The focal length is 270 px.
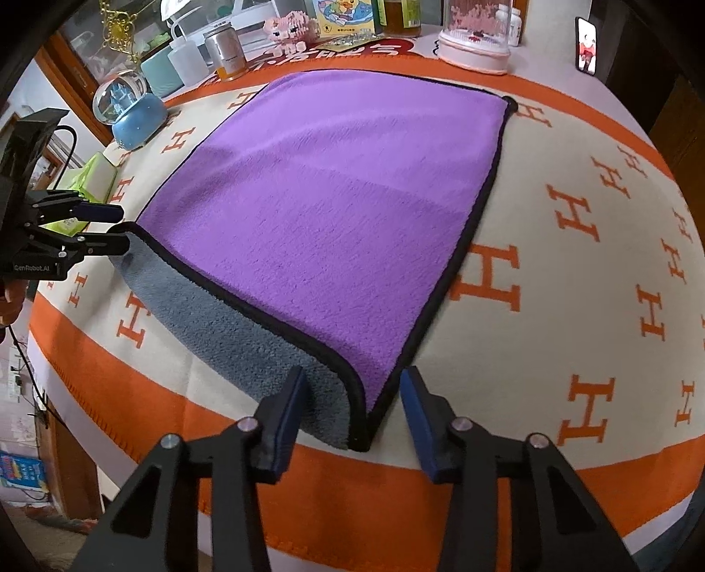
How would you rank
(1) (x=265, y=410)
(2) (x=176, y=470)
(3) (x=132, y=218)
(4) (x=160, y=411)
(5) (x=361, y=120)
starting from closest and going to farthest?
1. (2) (x=176, y=470)
2. (1) (x=265, y=410)
3. (4) (x=160, y=411)
4. (5) (x=361, y=120)
5. (3) (x=132, y=218)

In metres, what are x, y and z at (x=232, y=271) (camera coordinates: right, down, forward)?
(-0.081, -0.021, 0.168)

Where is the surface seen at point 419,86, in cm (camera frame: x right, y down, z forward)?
(7.1, -23.0, 21.2)

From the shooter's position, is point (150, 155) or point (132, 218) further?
point (150, 155)

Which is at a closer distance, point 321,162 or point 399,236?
point 399,236

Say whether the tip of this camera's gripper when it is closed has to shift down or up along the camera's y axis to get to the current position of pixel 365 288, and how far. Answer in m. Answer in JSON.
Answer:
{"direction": "up", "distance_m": 0.044}

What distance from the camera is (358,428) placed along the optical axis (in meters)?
0.11

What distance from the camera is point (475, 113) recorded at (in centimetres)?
18.9

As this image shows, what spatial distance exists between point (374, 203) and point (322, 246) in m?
0.05

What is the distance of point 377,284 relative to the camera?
153 mm

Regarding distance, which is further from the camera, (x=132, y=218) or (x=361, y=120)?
(x=132, y=218)

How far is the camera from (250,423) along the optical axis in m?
0.08

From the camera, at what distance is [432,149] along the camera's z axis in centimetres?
18.0

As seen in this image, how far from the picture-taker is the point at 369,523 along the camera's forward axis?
11.4 centimetres

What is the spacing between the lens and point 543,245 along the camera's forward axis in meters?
0.15

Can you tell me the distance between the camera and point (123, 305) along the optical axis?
0.18 m

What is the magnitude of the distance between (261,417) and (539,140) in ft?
1.02

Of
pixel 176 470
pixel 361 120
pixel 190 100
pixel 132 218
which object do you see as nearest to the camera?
pixel 176 470

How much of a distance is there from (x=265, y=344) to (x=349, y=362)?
46mm

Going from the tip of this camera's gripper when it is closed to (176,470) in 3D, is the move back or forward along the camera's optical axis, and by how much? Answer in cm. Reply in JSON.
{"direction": "back", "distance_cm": 7.6}

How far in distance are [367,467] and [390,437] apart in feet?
0.07

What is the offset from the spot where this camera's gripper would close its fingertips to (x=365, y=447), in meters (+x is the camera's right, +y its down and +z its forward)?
(0.005, 0.031, -0.016)

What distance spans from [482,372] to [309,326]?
101mm

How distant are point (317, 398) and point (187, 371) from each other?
101mm

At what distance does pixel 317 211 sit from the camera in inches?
6.83

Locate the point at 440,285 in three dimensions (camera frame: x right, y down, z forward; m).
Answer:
(0.049, -0.009, 0.148)

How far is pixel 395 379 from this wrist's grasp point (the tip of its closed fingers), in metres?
0.02
